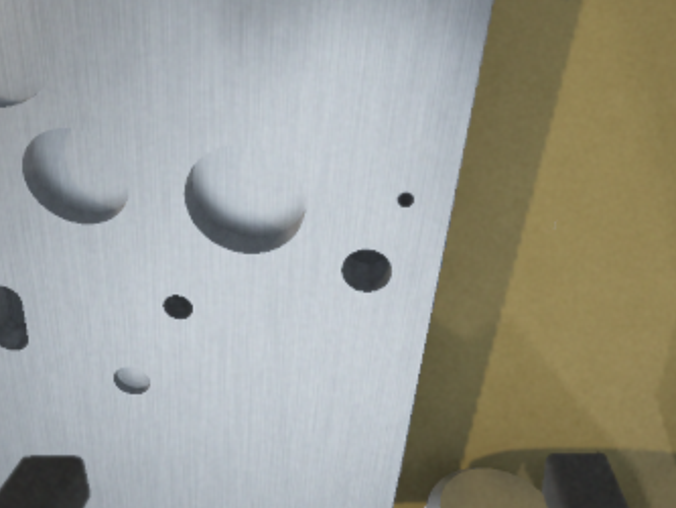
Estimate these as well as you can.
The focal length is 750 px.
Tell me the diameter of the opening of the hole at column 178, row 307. Approx. 9 mm
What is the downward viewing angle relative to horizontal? Approx. 59 deg
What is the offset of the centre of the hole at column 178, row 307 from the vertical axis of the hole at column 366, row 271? Approx. 59 mm
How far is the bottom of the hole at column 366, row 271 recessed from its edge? Approx. 17 mm
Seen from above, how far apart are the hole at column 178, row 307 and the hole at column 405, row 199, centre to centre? Approx. 78 mm
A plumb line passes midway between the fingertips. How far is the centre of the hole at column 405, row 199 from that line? Approx. 17 mm
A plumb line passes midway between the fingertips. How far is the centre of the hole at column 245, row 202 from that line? Approx. 32 mm
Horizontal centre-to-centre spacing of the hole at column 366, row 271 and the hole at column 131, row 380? Approx. 88 mm
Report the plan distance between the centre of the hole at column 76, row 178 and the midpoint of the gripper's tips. Approx. 75 mm
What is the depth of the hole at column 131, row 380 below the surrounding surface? Approx. 3 mm
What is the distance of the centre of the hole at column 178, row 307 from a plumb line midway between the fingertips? Approx. 71 mm
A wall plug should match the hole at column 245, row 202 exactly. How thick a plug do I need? Approx. 33 mm
